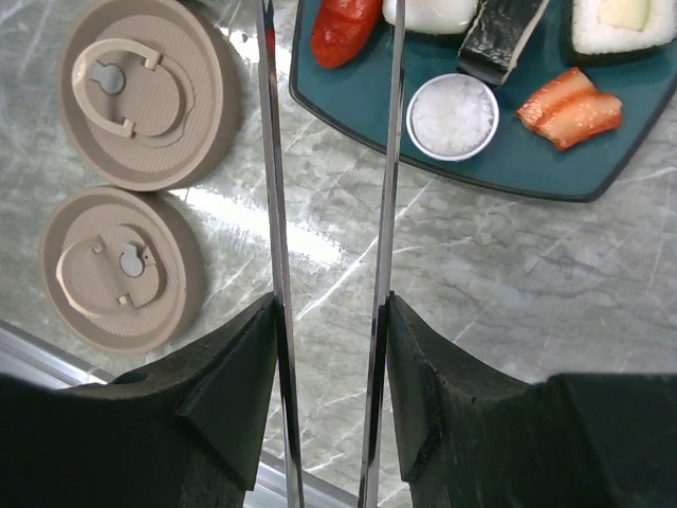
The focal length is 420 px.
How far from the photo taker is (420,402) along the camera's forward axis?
2.95 inches

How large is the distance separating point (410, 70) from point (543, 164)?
0.269 ft

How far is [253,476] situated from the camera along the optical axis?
0.360 ft

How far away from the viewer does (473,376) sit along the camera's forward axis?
7.7cm

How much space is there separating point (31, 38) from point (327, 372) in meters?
0.296

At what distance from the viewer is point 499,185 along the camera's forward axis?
0.211 m

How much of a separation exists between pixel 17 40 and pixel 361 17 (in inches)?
9.64

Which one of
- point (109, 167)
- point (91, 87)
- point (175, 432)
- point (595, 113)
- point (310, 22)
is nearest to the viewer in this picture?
point (175, 432)

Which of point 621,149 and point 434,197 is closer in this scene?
point 621,149

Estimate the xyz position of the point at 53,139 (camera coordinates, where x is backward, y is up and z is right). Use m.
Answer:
(-0.285, 0.078, -0.203)

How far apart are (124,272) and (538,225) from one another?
0.257m

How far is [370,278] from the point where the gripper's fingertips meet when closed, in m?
0.107

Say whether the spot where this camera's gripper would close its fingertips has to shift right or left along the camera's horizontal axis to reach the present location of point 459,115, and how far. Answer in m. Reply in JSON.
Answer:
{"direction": "right", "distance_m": 0.058}

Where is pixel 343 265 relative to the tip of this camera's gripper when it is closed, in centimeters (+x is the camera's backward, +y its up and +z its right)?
(-10.8, 1.0, 0.3)

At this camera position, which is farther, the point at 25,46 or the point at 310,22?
the point at 25,46

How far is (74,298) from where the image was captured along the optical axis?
0.855 feet

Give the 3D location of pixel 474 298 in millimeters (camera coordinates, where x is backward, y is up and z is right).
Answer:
(-243, -28, 75)

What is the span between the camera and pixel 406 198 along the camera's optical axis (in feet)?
0.792

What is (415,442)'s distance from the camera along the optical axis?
0.265 feet

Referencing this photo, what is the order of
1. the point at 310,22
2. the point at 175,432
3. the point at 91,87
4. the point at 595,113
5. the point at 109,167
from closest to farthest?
the point at 175,432 → the point at 595,113 → the point at 310,22 → the point at 91,87 → the point at 109,167

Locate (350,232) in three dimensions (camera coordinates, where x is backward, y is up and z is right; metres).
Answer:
(-0.252, 0.012, 0.002)

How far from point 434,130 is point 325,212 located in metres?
0.085

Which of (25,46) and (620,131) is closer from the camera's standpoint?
(620,131)

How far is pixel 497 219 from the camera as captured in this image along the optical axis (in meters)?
0.233

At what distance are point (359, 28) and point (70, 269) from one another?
0.781 ft

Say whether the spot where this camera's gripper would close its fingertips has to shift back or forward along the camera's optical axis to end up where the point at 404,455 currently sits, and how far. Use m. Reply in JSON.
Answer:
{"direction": "back", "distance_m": 0.052}

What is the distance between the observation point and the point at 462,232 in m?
0.238
